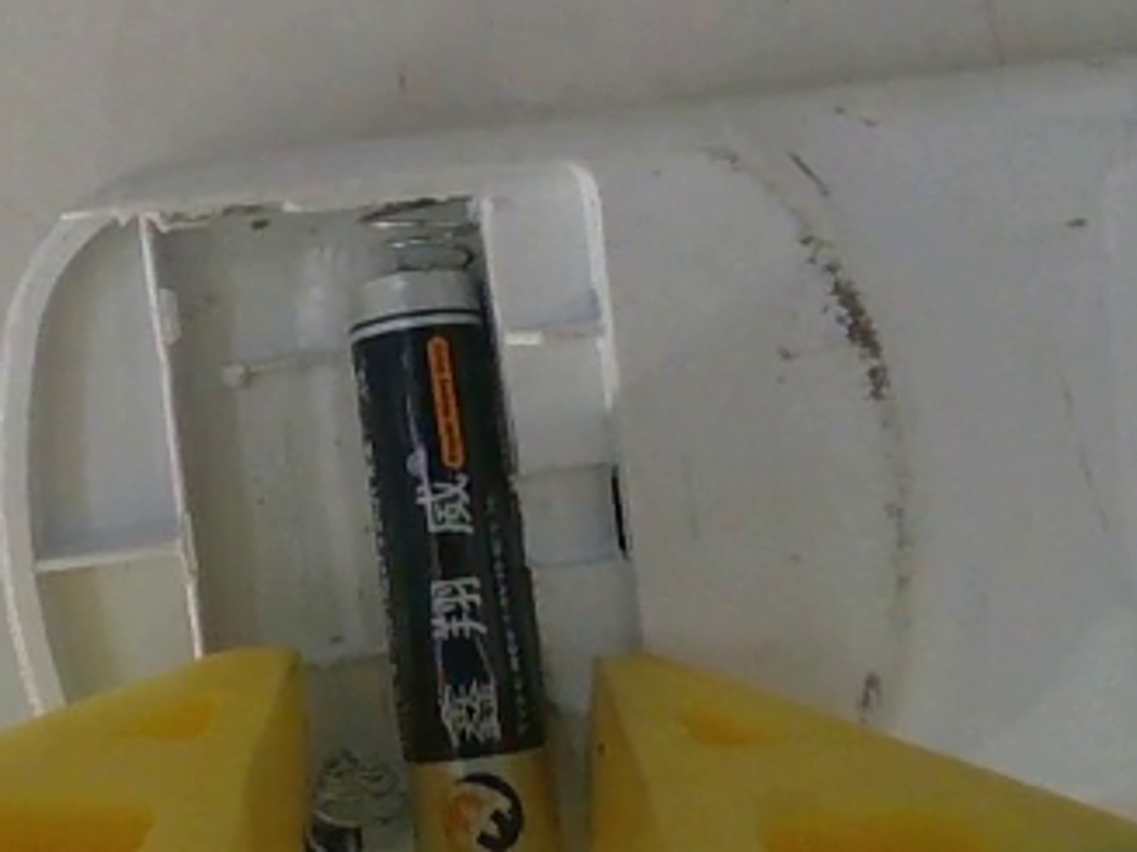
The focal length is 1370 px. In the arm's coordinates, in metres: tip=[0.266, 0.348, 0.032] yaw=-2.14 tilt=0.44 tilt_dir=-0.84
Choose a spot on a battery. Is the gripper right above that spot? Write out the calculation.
Battery: at (425, 366)
Where the gripper would land: (451, 714)
Gap right in the picture ≈ -0.002 m
Gap up in the picture ≈ 0.025 m
Picture right, in the arm's axes = (cos(yaw), sin(yaw)) = (cos(-2.14), sin(-2.14)) = (-0.539, -0.842)
Picture up, in the arm's axes = (-sin(yaw), cos(yaw)) = (0.842, -0.539)
Move = gap right × picture right + gap up × picture up = -0.002 × (-0.539, -0.842) + 0.025 × (0.842, -0.539) = (0.022, -0.012) m
Target = tip + move = (0.266, 0.348) + (0.022, -0.012) = (0.288, 0.336) m
Distance to move = √(0.022² + (-0.012)²) = 0.025 m
Lined up (within 0.02 m)? 0.025 ≥ 0.02, so no
